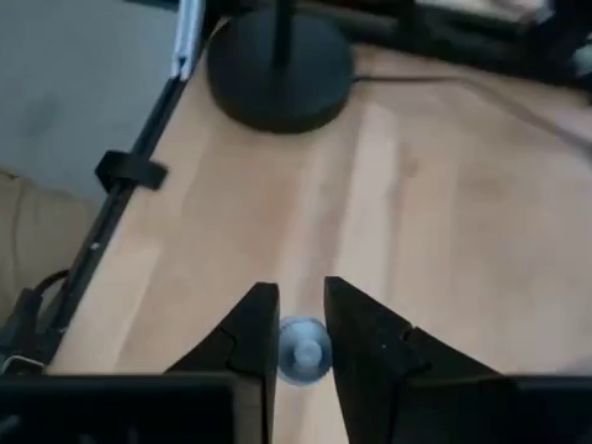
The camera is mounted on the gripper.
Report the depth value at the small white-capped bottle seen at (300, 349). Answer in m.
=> about 0.094 m
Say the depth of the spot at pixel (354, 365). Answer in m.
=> about 0.080 m
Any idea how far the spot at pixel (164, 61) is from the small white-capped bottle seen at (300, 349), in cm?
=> about 150.9 cm
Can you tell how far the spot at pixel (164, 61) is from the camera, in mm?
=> about 1394 mm
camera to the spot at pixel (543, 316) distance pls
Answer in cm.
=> about 32.8 cm
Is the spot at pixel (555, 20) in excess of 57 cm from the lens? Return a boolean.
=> false
